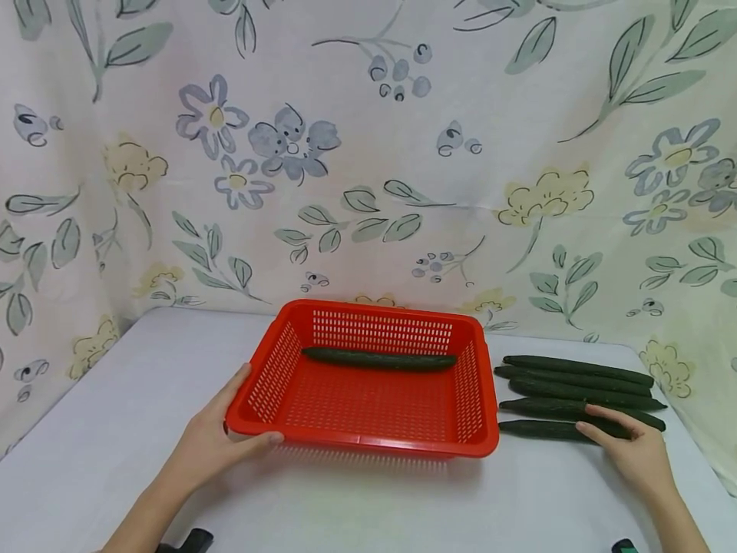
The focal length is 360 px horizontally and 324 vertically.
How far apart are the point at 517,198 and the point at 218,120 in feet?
1.392

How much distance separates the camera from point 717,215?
0.490 metres

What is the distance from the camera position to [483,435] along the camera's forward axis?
0.444m

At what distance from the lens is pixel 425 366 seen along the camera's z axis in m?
0.627

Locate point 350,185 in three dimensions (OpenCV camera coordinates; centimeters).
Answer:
(-2.6, -14.6, 52.4)

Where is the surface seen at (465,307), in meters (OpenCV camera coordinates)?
(0.187, 0.066, 0.672)

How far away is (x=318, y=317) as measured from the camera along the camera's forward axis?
658 millimetres

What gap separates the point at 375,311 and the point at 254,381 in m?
0.231

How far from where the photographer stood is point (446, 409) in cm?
58.2

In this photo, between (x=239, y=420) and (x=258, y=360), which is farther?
(x=258, y=360)

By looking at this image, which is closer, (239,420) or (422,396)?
(239,420)

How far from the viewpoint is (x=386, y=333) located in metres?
0.657

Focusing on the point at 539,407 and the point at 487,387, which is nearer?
the point at 487,387

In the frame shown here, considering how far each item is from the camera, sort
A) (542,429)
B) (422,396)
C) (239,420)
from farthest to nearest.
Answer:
(422,396), (542,429), (239,420)

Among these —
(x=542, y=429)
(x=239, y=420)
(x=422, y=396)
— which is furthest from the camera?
(x=422, y=396)

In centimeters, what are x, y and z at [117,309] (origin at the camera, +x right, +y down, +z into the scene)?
(-46.5, 6.9, 72.1)

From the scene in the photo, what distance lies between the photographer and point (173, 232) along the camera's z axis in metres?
0.634

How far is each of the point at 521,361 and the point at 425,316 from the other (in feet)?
0.670

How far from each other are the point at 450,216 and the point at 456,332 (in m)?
0.227

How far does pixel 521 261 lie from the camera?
0.580 metres

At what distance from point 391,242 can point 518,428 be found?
1.255ft

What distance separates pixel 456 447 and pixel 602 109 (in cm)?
50.1

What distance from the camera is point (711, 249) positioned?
517 millimetres
